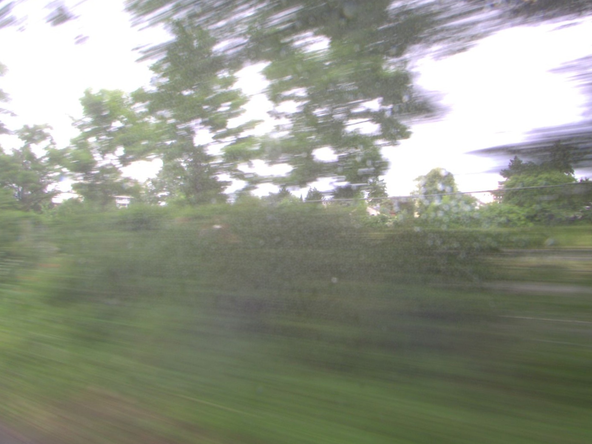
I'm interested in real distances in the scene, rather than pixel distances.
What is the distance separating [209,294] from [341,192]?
11.8 metres

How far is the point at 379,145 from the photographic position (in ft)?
8.46

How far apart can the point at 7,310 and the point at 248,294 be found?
11.3 feet

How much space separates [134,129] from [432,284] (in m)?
5.34

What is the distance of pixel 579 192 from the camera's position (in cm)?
217

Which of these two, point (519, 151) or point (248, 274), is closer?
point (519, 151)

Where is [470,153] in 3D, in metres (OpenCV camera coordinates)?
(1.25, -0.47, 2.92)

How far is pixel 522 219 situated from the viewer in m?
3.60

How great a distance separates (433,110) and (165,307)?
269 centimetres

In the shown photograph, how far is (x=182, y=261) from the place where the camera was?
4522 mm

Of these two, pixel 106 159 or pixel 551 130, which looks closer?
pixel 551 130

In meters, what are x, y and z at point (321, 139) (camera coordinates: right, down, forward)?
(0.17, -0.53, 2.82)

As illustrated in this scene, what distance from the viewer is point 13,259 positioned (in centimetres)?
733

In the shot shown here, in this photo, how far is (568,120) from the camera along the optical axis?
2261 mm

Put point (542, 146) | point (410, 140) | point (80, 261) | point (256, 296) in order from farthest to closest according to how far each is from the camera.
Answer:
1. point (80, 261)
2. point (256, 296)
3. point (410, 140)
4. point (542, 146)

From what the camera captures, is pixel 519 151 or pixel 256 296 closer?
pixel 519 151

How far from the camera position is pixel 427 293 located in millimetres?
2727

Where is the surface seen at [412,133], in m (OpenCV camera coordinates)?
(0.83, -0.60, 2.92)

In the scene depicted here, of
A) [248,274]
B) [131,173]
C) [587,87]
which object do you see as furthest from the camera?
[131,173]

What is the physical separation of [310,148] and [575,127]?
11361 mm

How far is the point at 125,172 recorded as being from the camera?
26.4 meters

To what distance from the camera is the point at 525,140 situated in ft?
8.11

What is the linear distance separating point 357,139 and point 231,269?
5.52 ft
